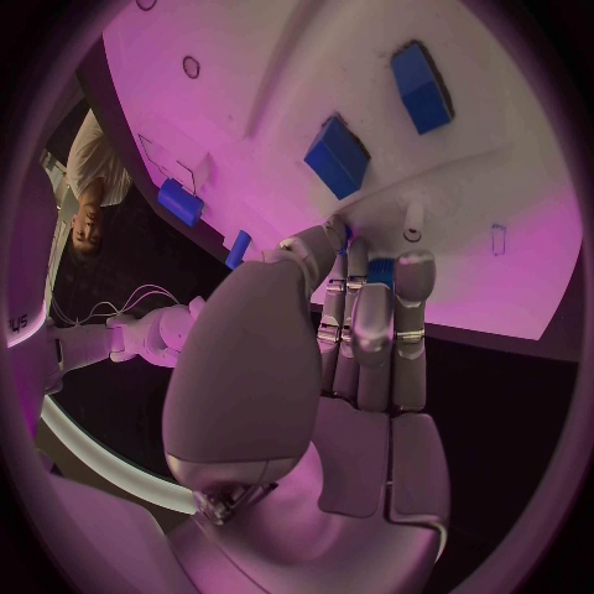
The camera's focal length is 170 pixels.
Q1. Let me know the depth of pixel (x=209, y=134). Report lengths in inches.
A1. 3.5 inches.

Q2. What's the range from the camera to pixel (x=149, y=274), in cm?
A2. 60.2 centimeters.

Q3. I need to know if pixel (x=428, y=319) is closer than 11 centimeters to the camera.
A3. No.

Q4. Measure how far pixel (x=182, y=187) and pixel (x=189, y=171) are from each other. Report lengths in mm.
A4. 90 millimeters.

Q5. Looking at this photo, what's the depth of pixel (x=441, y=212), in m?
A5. 0.061 meters.

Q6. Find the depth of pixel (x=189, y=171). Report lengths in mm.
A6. 102 millimeters.

